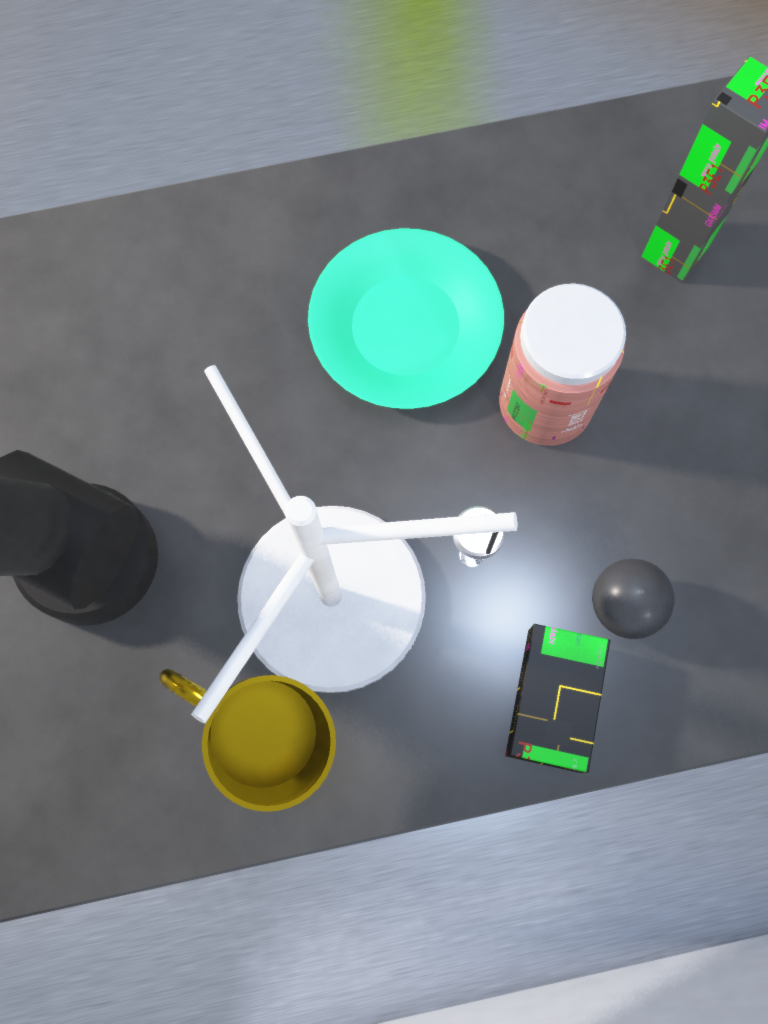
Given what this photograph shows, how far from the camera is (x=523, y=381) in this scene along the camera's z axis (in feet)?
2.288

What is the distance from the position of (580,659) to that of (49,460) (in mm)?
424

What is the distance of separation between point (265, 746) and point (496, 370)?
0.340 metres

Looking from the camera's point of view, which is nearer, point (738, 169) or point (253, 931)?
point (738, 169)

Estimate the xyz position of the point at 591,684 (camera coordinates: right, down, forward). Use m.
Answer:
(0.142, 0.118, 0.708)

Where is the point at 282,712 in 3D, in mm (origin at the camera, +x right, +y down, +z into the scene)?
(-65, 129, 663)

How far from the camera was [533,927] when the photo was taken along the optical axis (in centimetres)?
138.5

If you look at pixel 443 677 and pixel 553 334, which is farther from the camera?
pixel 443 677

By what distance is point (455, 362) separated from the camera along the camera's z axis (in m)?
0.798

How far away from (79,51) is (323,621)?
140.0 cm

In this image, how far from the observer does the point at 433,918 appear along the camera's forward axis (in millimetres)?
1389

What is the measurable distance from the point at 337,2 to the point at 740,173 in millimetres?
1304

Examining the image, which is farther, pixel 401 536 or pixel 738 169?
pixel 738 169

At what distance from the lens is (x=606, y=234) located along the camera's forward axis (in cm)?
83.4

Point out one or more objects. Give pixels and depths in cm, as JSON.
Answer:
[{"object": "jar", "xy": [561, 363], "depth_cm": 66.1}, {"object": "mug", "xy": [263, 740], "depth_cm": 65.8}]

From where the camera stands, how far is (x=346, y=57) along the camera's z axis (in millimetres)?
1734

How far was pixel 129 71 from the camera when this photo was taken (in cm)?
173.3

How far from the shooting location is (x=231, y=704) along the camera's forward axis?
659 mm
